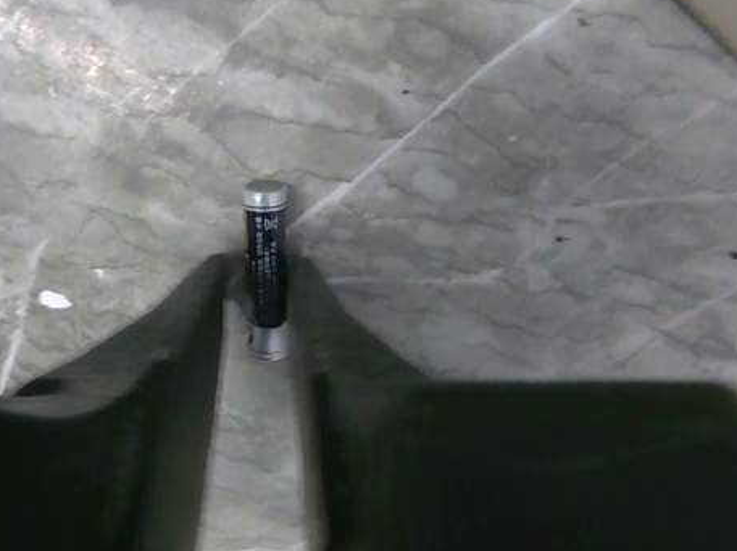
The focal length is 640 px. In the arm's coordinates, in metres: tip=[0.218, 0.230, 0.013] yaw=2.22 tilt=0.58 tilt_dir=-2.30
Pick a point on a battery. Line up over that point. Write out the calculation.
Battery: at (265, 195)
Going straight down, the gripper lands at: (257, 270)
Error right in the picture: about 0.002 m
Error up in the picture: about 0.020 m
Picture right, in the arm's axes = (cos(yaw), sin(yaw)) = (cos(2.22), sin(2.22)) = (-0.605, 0.797)
Picture up, in the arm's axes = (-sin(yaw), cos(yaw)) = (-0.797, -0.605)
Move = error right * picture right + error up * picture up = 0.002 * (-0.605, 0.797) + 0.020 * (-0.797, -0.605) = (-0.017, -0.011) m
Target = tip + move = (0.218, 0.230) + (-0.017, -0.011) = (0.201, 0.219) m
Length of the move = sqrt((-0.017)^2 + (-0.011)^2) = 0.02025 m
Lined up to begin with (within 0.02 m)? 0.02025 >= 0.02, so no
